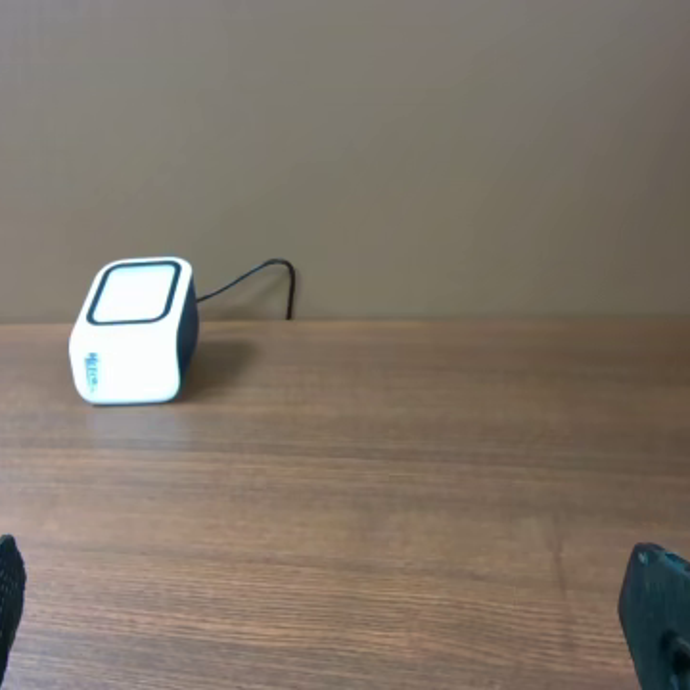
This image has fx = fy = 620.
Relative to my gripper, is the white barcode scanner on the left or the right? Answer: Relative to the end effector, the white barcode scanner falls on the left.
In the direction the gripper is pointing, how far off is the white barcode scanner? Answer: Ignoring sideways offset, the white barcode scanner is ahead of the fingertips along the gripper's axis by 0.386 meters.
